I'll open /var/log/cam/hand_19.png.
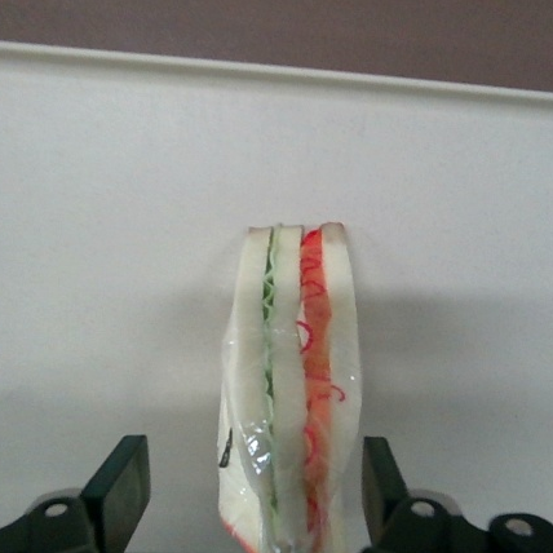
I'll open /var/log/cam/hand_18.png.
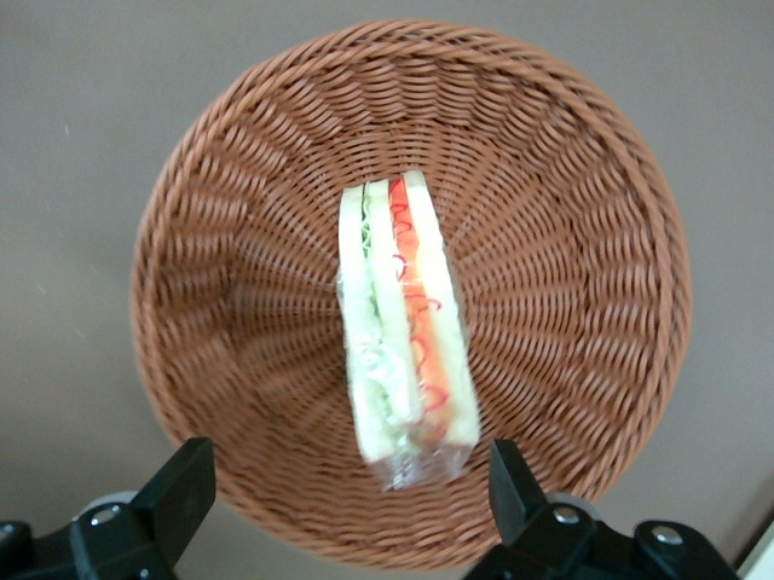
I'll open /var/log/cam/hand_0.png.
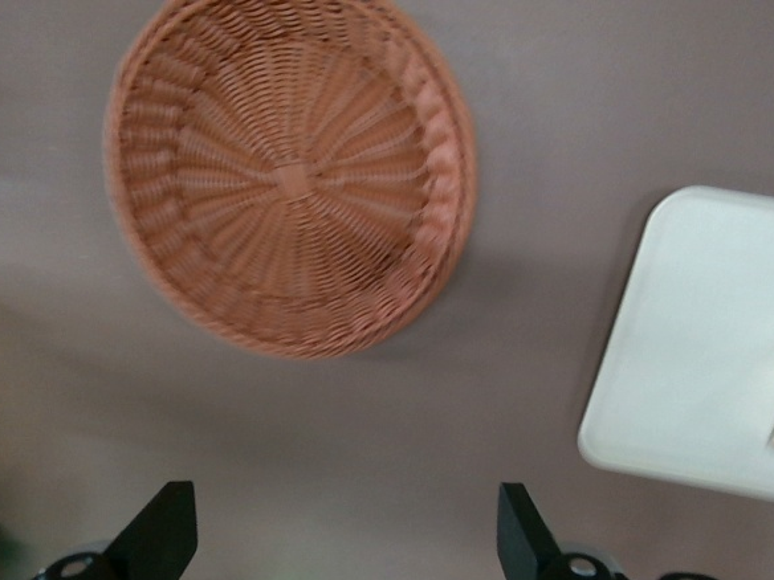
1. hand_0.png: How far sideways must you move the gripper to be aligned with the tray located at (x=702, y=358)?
Right by 29.8 centimetres
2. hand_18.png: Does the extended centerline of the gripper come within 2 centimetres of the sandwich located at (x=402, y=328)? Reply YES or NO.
NO
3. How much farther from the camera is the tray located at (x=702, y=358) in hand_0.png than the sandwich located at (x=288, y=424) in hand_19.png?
27.9 centimetres
